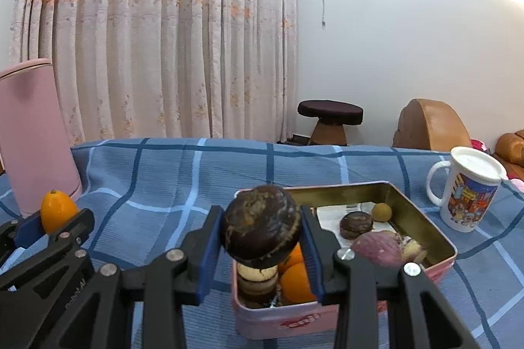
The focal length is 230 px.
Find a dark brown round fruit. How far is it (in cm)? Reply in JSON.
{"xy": [260, 231], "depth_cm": 9.6}
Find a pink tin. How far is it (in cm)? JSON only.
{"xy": [305, 319], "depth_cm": 12.1}
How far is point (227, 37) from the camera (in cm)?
148.1
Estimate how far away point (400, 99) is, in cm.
200.6
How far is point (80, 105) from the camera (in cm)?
78.7
